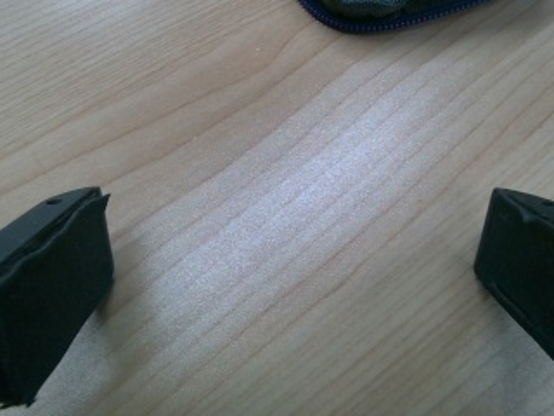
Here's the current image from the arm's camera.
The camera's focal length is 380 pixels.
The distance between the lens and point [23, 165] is 10.7 cm.
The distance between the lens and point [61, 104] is 11.6 cm.
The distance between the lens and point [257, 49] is 12.6 cm.
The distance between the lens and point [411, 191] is 10.7 cm.
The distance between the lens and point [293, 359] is 9.0 cm.
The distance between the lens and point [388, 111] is 11.8 cm.
